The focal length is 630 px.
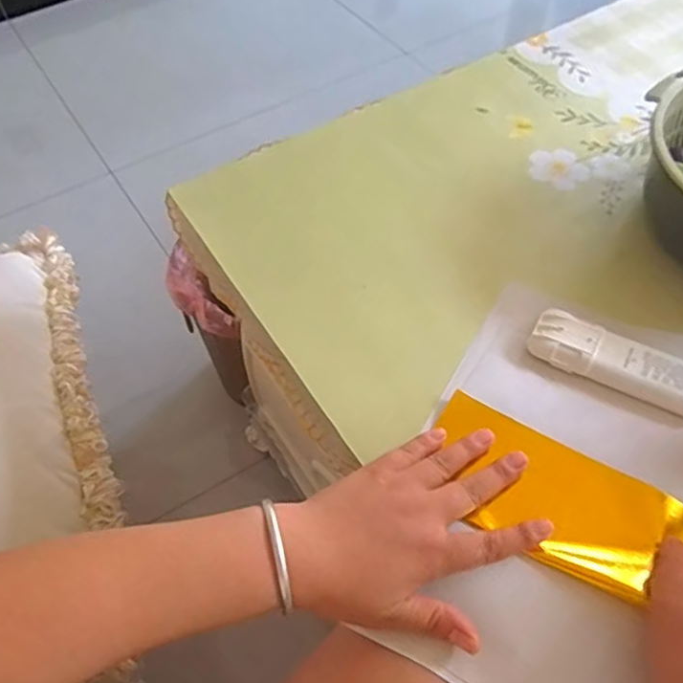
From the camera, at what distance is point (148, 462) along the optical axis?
949 mm

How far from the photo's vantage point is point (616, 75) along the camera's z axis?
70.6 centimetres

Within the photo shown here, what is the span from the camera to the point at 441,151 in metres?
0.619

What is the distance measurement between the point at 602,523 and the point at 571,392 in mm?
100

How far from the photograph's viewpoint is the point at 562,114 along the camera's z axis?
0.668 meters

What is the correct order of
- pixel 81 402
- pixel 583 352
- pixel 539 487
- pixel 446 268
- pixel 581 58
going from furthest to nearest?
pixel 581 58 > pixel 81 402 > pixel 446 268 > pixel 583 352 > pixel 539 487

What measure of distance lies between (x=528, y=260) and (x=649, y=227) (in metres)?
0.111

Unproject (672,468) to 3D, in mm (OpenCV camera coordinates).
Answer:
(222, 86, 425)

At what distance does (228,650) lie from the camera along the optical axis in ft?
2.850

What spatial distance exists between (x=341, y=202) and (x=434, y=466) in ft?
0.917

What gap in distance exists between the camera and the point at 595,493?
0.415 meters

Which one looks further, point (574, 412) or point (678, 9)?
point (678, 9)

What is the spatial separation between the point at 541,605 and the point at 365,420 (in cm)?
17.3

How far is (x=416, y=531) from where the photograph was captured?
36.3 centimetres

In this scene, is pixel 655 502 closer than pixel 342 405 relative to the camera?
Yes

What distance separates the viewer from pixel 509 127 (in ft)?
2.130

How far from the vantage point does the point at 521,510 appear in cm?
41.1

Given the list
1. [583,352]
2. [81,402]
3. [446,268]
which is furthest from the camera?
[81,402]

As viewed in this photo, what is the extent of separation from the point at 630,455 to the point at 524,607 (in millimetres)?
130

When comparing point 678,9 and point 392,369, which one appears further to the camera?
point 678,9

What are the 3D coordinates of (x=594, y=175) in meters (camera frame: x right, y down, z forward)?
(0.236, -0.153, 0.612)

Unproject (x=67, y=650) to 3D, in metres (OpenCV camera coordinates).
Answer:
(-0.138, 0.157, 0.302)

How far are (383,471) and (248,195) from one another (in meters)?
0.316
